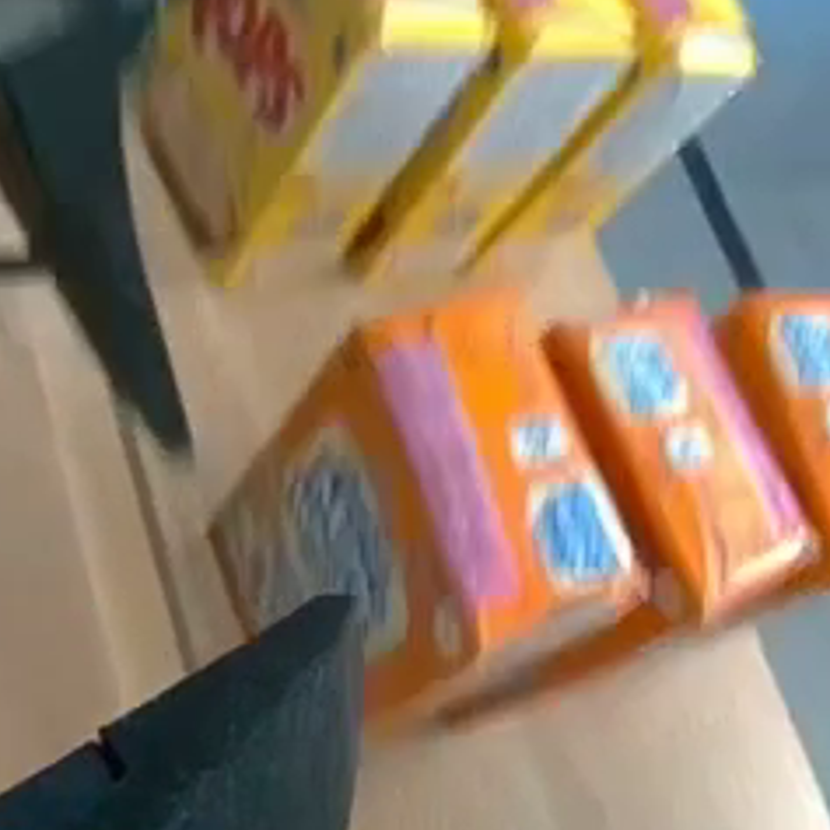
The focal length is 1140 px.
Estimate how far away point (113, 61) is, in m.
0.191
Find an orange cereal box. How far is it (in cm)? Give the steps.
Pixel: (709, 509)
Edge pixels: (573, 324), (687, 629)
Apparent size = √((687 − 573)² + (629 − 324)²) = 326 px
True size ≈ 7.1 cm
Depth = focal length × true size ÷ apparent size = 1140 × 7.1 ÷ 326 = 24.8 cm
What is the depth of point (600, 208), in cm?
39.1
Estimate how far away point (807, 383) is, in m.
0.282
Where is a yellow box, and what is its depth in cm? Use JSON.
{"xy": [695, 40], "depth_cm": 32.0}
